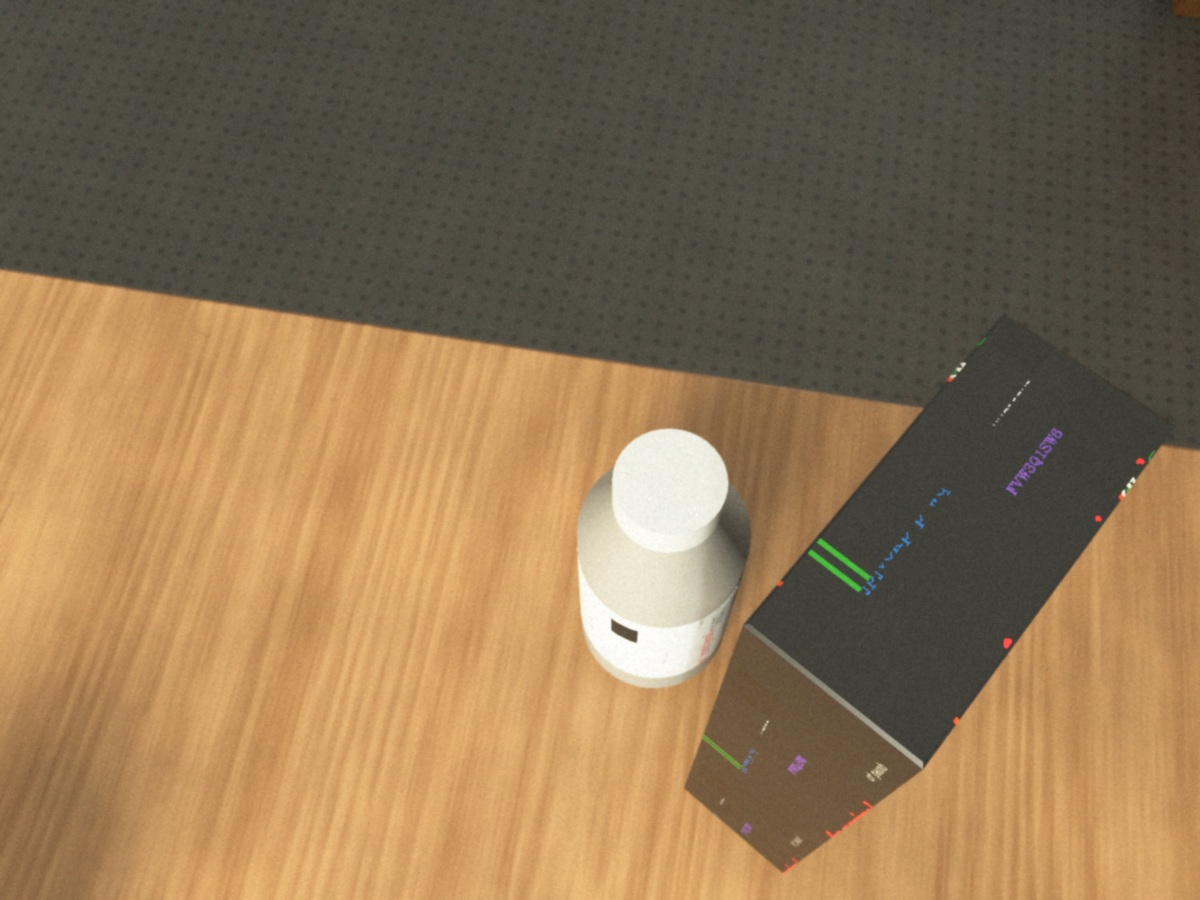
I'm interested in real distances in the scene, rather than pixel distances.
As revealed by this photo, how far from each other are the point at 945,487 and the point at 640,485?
9.5 cm

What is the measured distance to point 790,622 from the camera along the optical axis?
230 millimetres

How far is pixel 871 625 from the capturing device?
229 mm

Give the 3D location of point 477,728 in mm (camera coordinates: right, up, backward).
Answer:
(-41, -94, -411)

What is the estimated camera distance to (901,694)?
0.735ft

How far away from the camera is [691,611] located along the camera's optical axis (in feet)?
1.11

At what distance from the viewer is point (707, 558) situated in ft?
1.08

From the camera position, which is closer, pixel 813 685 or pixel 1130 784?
pixel 813 685

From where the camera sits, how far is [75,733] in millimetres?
411

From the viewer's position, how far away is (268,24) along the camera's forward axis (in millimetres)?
1664

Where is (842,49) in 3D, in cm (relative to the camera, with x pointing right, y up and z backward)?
(32.7, 54.1, -164.2)

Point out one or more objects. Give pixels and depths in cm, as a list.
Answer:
- bottle (660, 559): 32.6 cm

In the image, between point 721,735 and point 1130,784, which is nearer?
point 721,735

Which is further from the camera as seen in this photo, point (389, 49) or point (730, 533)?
point (389, 49)

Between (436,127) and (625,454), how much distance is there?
4.452ft

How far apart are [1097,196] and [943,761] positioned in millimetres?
1317

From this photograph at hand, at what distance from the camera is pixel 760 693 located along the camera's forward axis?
0.839 feet

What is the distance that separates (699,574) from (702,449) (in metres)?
0.04
